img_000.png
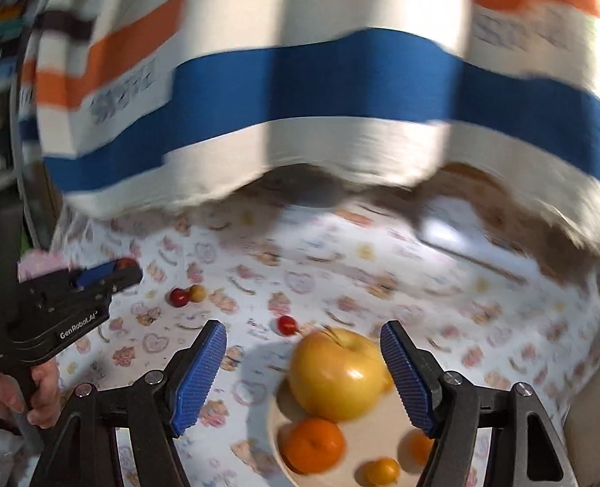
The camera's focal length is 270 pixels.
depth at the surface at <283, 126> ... 20.9 cm
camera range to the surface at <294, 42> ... 17.0 cm
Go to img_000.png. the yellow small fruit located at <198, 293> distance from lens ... 33.9 cm
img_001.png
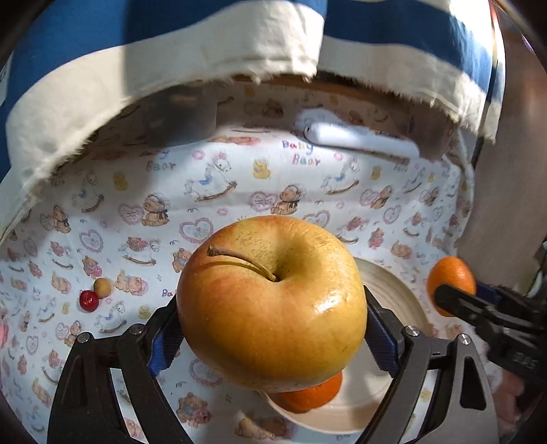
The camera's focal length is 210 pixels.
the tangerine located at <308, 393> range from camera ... 10.9 cm
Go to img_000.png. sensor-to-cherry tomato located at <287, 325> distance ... 30.6 cm
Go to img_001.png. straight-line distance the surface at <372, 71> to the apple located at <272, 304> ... 24.1 cm
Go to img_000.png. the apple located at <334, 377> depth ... 18.4 cm
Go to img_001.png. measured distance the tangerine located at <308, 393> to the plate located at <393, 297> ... 16.0 cm
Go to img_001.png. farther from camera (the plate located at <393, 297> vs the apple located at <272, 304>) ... the plate
